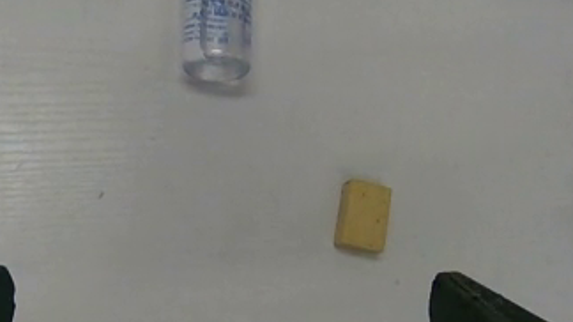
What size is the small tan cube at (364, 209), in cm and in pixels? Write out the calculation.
Physical size ~ 3.4 cm
Endpoints: (358, 251), (368, 182)
Apparent size = sqrt((368 - 358)**2 + (251 - 182)**2) = 70 px
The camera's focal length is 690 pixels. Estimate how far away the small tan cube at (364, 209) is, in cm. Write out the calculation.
Depth = focal length * physical size / apparent size = 690 * 3.4 / 70 = 33.5 cm
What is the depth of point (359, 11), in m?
0.36
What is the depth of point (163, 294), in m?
0.31
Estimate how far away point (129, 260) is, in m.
0.31
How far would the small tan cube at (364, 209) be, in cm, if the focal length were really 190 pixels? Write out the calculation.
Depth = focal length * physical size / apparent size = 190 * 3.4 / 70 = 9.2 cm
